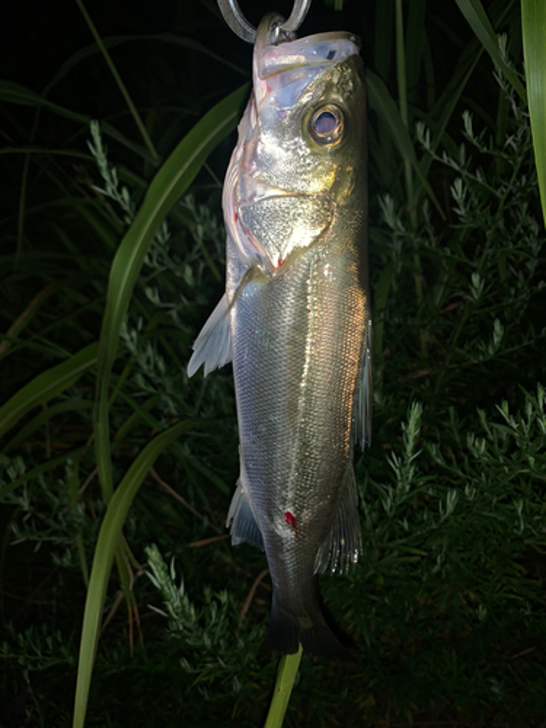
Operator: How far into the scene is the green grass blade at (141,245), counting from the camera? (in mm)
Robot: 617 millimetres
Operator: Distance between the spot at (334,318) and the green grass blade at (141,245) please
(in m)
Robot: 0.169 metres
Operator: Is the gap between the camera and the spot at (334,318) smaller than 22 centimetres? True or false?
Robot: False
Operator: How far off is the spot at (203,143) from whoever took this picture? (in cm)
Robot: 63.7 centimetres
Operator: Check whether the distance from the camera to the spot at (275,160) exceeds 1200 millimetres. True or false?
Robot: False
